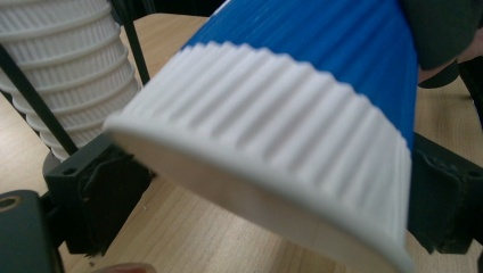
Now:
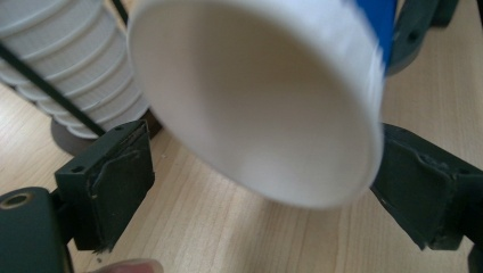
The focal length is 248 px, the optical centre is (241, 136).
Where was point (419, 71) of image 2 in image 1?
hidden
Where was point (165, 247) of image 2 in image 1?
out of view
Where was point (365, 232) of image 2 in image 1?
out of view
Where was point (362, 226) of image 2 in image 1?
out of view
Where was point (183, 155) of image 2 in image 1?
[165, 210]
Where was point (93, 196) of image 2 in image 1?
on the gripper
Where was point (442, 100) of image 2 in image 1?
hidden
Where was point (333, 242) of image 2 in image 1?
out of view
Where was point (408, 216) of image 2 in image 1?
on the gripper
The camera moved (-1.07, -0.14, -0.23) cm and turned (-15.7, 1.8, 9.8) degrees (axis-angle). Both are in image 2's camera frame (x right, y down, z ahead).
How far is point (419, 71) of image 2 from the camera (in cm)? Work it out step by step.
Same point in image 1: hidden, so can't triangulate
Depth by eye: about 19.4 cm
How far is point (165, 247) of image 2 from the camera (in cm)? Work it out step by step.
Same point in image 1: out of view, so can't triangulate
Depth by eye: about 15.2 cm
